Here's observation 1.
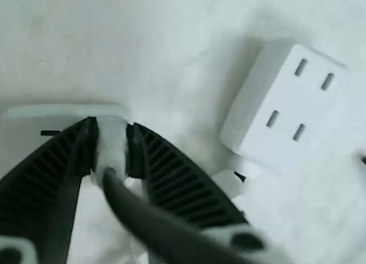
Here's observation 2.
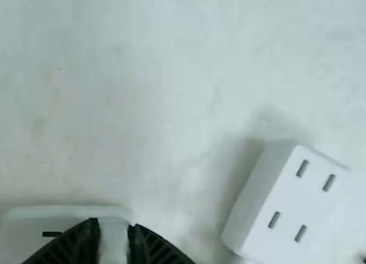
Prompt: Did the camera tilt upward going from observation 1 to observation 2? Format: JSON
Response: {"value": "yes"}

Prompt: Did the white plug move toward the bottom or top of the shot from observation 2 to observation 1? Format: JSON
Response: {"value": "top"}

